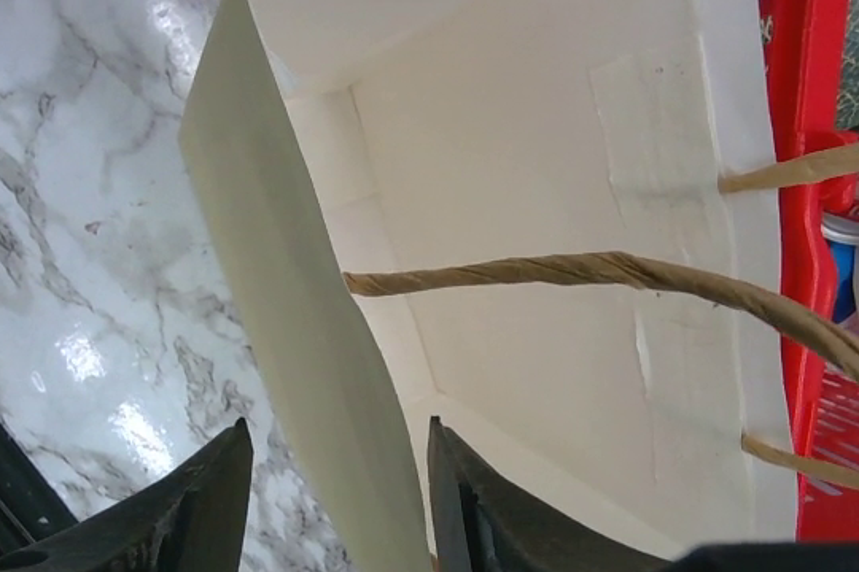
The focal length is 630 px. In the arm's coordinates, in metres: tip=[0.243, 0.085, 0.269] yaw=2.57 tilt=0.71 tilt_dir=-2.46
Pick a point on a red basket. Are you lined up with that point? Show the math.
Red basket: pixel (802, 13)
Spot straight below the gripper: (248, 312)
Gap right in the picture ≈ 0.151 m
Gap up in the picture ≈ 0.113 m
Picture right, in the arm's axes = (cos(yaw), sin(yaw)) = (cos(2.57), sin(2.57)) = (-0.841, 0.541)
Picture up, in the arm's axes = (-sin(yaw), cos(yaw)) = (-0.541, -0.841)
Move = gap right · picture right + gap up · picture up = 0.151 · (-0.841, 0.541) + 0.113 · (-0.541, -0.841) = (-0.188, -0.013) m
New position = tip + move = (0.243, 0.085) + (-0.188, -0.013) = (0.055, 0.072) m
Length of the move = √((-0.188)² + (-0.013)²) = 0.188 m
Lined up (within 0.02 m)? 0.188 ≥ 0.02, so no
